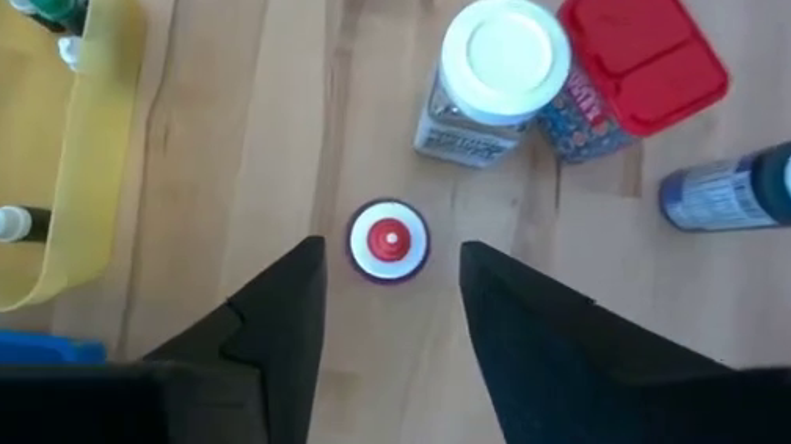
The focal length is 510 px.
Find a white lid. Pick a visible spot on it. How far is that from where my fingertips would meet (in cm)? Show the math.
Where the fingertips would meet: pixel (395, 260), depth ≈ 11.0 cm
White lid: pixel (506, 47), depth ≈ 17.7 cm
Forward = object depth − fingertip depth = 17.7 − 11.0 = 6.7 cm
Right of the fingertips ≈ 4.5 cm
Down from the fingertips ≈ -6.2 cm
Total distance = √(forward² + right² + down²) = √(6.7² + 4.5² + (-6.2)²) = 10.2 cm
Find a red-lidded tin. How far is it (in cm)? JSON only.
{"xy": [648, 72], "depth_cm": 20.1}
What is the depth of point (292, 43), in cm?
29.5
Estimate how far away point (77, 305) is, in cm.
27.6
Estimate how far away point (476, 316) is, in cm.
9.5
